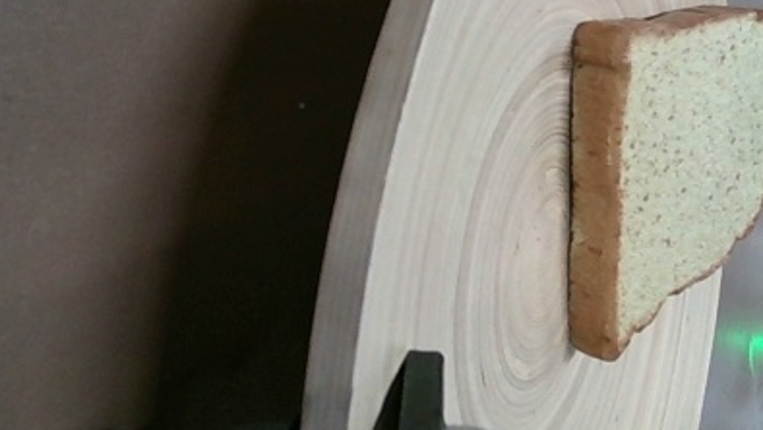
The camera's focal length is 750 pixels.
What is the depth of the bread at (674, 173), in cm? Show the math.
Actual span ≈ 10.5 cm
Opposite edges: (673, 296), (676, 11)
Span in pixels = √((676 - 673)² + (296 - 11)²) = 285 px
Depth = focal length × actual span / span in pixels = 750 × 10.5 / 285 = 27.6 cm
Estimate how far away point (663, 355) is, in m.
0.304
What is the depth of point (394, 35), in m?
0.110
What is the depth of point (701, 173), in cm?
28.0
